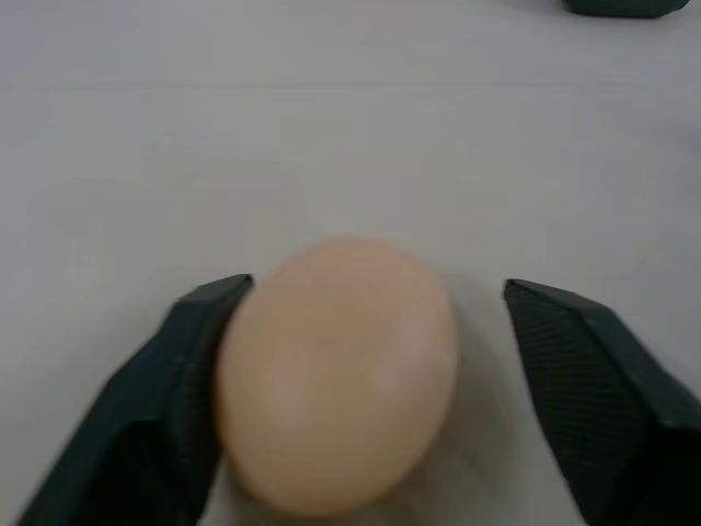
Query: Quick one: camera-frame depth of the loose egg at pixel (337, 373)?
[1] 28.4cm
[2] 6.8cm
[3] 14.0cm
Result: [2]
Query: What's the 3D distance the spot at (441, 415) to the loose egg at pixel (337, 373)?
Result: 2.5cm.
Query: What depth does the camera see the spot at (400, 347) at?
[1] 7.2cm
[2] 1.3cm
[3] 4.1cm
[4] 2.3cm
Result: [1]
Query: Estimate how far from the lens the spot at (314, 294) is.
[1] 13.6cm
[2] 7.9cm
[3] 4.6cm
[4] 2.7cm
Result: [2]
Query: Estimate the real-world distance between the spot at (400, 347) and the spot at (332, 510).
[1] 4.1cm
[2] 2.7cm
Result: [2]
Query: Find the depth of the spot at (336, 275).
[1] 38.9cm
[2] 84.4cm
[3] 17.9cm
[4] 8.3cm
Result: [4]
